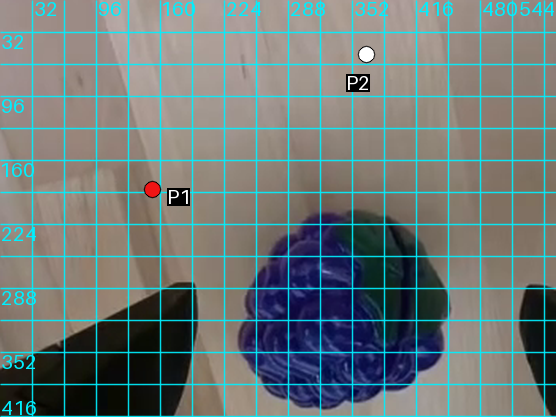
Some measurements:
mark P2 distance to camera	138mm
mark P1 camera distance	161mm
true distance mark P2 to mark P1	75mm
